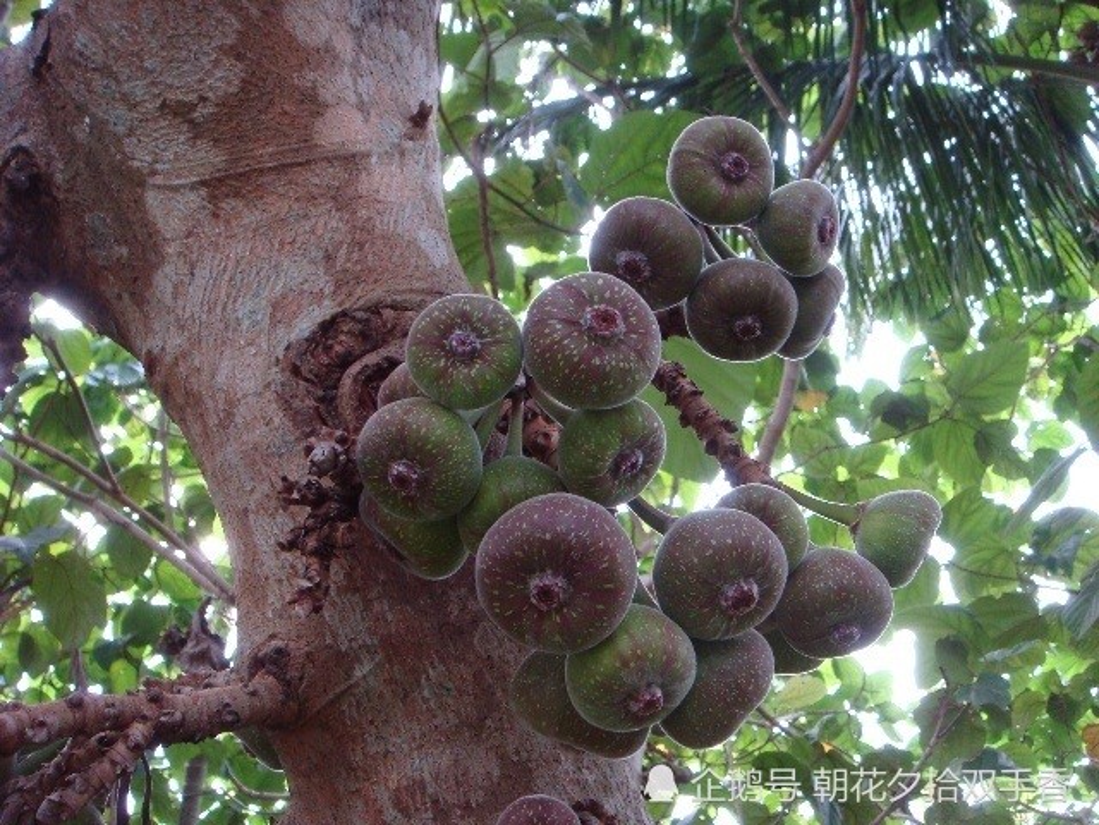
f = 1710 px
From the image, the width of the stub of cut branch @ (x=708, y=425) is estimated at 1.0 centimetres.
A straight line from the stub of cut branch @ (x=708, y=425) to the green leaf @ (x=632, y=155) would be 26.8 centimetres long.
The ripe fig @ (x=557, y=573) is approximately 4.4 centimetres in width.
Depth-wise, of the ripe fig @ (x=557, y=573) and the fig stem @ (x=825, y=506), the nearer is the ripe fig.
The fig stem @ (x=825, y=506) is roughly 0.5 centimetres across.
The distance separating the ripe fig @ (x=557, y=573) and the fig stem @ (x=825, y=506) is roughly 12.3 centimetres.
